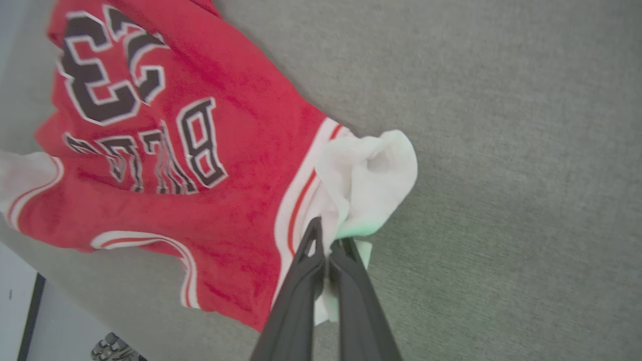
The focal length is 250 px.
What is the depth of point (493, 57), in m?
0.16
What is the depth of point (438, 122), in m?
0.16
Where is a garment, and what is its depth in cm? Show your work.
Location: (183, 137)
Edge pixels: (132, 245), (231, 26)
Apparent span = sqrt((231 - 132)^2 + (245 - 26)^2) = 240 px
Physical span: about 18.4 cm
Depth = focal length * physical span / apparent span = 250 * 18.4 / 240 = 19.2 cm
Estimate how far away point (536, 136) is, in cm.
14.8
